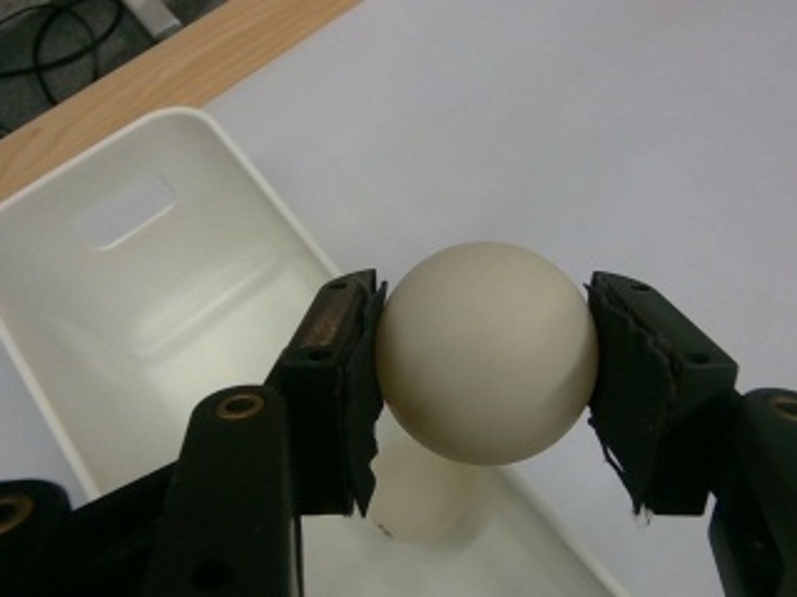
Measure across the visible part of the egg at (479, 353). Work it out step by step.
True size ≈ 3.8 cm
Edge pixels: (377, 353), (596, 353)
Apparent size = 596 - 377 = 219 px
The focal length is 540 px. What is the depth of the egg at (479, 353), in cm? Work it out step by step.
Depth = focal length × true size / apparent size = 540 × 3.8 / 219 = 9.4 cm
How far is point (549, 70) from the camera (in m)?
0.326
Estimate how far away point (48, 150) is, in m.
0.356
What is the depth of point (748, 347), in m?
0.252
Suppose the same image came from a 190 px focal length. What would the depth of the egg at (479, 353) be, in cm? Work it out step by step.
Depth = focal length × true size / apparent size = 190 × 3.8 / 219 = 3.3 cm
